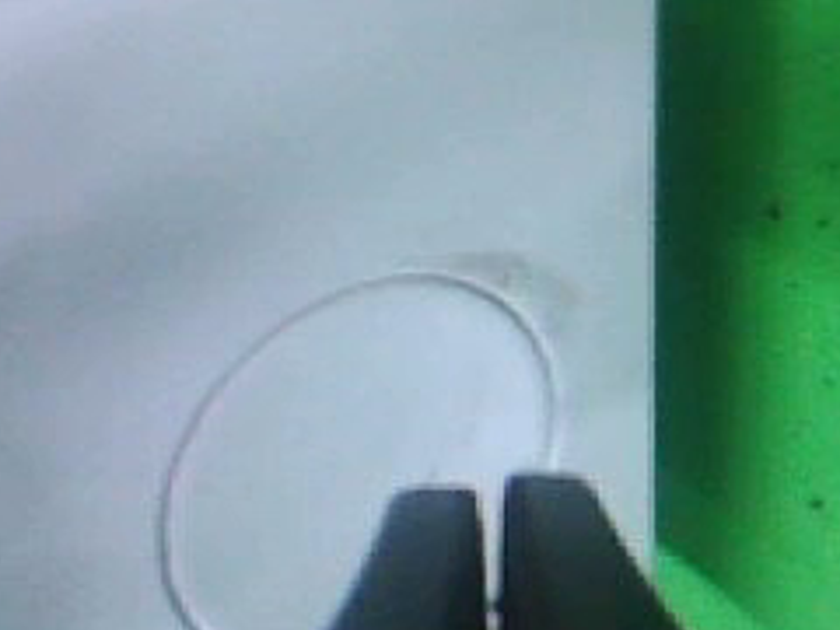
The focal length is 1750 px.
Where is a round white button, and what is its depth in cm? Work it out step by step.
Location: (348, 435)
Edge pixels: (169, 595), (516, 311)
Span in pixels = √((516 - 169)² + (595 - 311)²) = 448 px
Physical span ≈ 3.3 cm
Distance from the camera = focal length · physical span / span in pixels = 1750 · 3.3 / 448 = 12.9 cm
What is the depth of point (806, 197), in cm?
15.2
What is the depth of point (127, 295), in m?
0.12
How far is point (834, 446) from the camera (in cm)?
15.8
